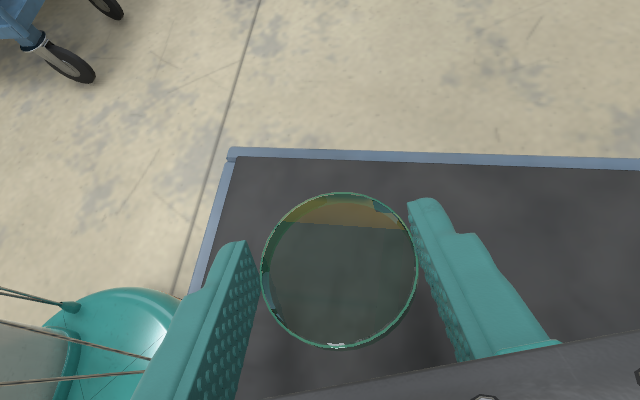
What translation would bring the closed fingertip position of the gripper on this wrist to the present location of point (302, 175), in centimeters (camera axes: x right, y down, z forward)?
(-1.5, -3.2, 11.3)

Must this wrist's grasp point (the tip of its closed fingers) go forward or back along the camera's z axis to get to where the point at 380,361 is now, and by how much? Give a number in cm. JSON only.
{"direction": "forward", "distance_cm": 5.7}

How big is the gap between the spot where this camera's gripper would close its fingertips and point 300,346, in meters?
0.092

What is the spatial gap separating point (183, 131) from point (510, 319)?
149.1 centimetres

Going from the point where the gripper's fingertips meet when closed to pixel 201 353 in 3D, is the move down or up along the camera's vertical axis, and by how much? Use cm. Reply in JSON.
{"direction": "down", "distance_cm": 2.0}

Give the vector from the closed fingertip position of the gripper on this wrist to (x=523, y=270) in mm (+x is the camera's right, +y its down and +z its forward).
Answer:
(99, 20, 62)

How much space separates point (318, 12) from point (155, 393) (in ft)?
5.446

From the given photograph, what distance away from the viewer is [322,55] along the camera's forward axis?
1.476 meters

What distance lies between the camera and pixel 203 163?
1380mm

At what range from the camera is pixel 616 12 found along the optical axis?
1.301m

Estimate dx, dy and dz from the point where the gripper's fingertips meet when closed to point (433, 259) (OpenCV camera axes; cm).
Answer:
(2.6, -0.1, -4.2)

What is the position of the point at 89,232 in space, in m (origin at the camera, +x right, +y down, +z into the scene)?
(-0.745, 0.105, 1.356)

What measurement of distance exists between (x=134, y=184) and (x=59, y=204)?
0.279 m

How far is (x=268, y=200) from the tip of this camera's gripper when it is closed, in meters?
0.117

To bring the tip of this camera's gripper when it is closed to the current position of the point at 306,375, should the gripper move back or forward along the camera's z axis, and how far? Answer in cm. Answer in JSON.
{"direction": "forward", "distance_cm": 6.1}

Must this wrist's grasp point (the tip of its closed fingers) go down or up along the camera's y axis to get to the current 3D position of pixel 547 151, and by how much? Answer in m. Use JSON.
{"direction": "up", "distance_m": 0.149}

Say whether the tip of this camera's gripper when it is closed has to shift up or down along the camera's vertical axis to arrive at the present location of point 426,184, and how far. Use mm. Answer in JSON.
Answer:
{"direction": "up", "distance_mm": 25}

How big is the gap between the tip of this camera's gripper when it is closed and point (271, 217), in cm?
11.0

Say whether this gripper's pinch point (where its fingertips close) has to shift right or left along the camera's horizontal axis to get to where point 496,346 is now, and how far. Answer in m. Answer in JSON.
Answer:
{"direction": "right", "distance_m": 0.028}

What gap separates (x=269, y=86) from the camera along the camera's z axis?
1465mm
